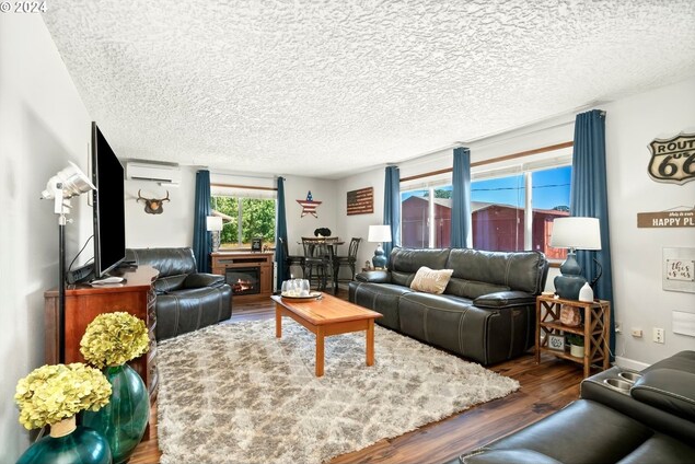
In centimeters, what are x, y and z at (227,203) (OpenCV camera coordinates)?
(-232, -56, 650)

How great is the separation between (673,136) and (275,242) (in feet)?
19.0

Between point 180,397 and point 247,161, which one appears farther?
point 247,161

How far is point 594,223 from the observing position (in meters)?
2.73

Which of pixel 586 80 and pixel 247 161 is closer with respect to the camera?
pixel 586 80

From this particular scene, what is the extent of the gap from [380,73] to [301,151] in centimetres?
254

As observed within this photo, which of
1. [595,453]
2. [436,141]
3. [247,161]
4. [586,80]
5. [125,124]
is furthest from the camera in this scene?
[247,161]

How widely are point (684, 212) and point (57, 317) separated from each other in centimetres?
415

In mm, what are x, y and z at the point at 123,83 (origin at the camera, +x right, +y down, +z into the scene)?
(-1755, -1161, 2635)

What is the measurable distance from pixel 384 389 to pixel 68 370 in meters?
1.86

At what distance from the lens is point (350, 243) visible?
6887 millimetres

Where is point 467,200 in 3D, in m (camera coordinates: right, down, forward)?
(1.56, -0.41, 4.37)

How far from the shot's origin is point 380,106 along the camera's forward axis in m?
3.10

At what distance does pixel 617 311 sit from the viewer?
2.94 metres

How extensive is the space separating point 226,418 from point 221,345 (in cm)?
139

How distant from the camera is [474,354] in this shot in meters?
2.91

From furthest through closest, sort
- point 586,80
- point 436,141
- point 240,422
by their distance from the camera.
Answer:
point 436,141 > point 586,80 > point 240,422

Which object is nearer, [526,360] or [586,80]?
[586,80]

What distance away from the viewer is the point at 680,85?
2588 mm

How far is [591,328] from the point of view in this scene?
2692mm

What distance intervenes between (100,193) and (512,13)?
257 centimetres

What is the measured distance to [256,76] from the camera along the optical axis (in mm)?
2485

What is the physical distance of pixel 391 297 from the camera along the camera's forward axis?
389cm
